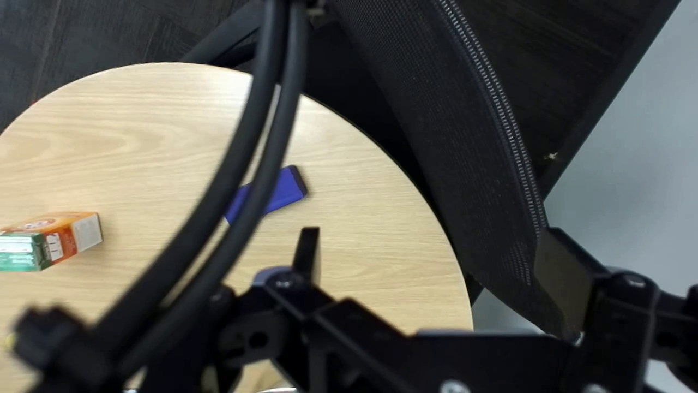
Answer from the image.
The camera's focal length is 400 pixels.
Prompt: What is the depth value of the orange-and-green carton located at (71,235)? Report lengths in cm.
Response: The camera is 59.4 cm from the orange-and-green carton located at (71,235).

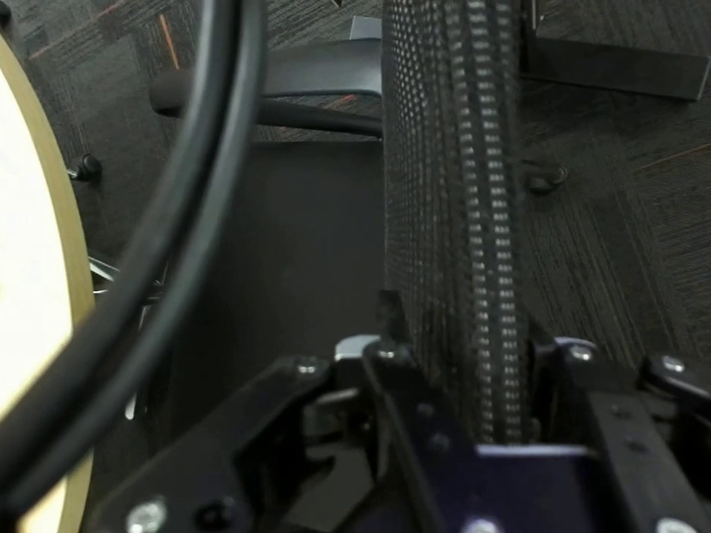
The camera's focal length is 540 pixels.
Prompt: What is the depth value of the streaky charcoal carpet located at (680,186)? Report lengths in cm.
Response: The camera is 97.6 cm from the streaky charcoal carpet located at (680,186).

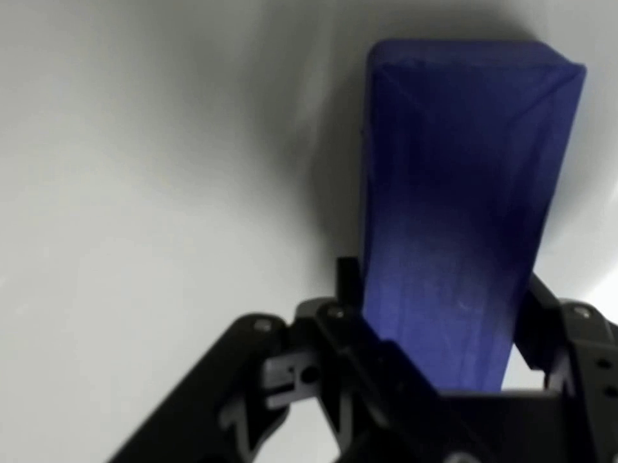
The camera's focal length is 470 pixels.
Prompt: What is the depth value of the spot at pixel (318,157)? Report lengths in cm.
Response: The camera is 15.6 cm from the spot at pixel (318,157).

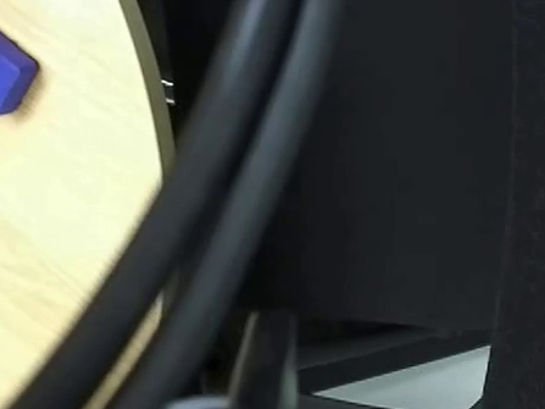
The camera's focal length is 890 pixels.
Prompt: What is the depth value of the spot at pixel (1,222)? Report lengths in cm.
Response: The camera is 76.9 cm from the spot at pixel (1,222).

